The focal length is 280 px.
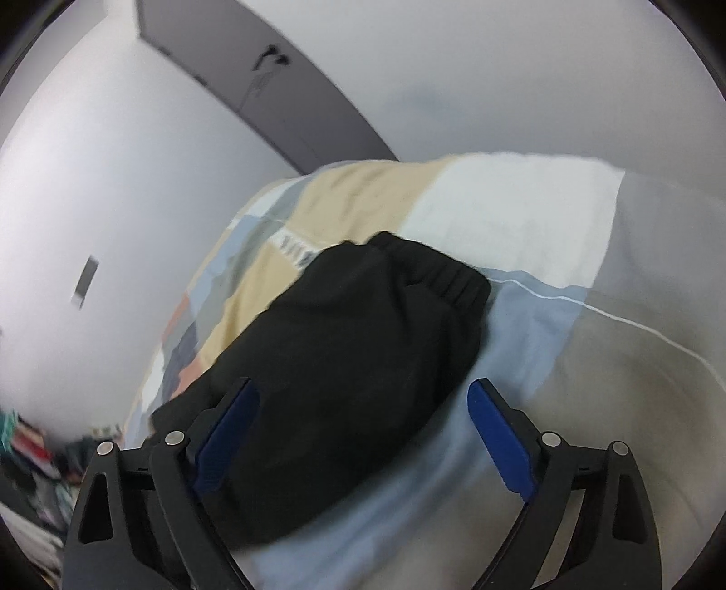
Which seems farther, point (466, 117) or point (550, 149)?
point (466, 117)

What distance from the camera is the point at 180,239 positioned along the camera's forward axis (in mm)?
1373

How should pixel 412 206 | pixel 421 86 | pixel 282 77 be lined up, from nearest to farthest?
pixel 412 206
pixel 421 86
pixel 282 77

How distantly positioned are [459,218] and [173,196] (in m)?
1.69

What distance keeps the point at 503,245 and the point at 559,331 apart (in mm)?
60

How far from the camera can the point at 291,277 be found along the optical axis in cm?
26.4

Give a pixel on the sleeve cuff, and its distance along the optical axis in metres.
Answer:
(436,272), 0.136 metres

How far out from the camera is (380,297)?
0.13 metres

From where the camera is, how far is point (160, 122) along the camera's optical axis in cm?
103.1

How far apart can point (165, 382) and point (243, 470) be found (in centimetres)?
48.9

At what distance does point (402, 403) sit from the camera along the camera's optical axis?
0.357ft

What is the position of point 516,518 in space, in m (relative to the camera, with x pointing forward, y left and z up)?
(0.068, -0.058, -0.080)

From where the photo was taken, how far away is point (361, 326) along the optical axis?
0.417ft

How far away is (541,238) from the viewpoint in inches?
4.70

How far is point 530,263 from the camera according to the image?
118mm

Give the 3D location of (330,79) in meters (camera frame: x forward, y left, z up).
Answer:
(0.703, 0.103, 0.749)

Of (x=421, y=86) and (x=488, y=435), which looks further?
(x=421, y=86)

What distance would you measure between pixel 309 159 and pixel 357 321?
60.27 inches
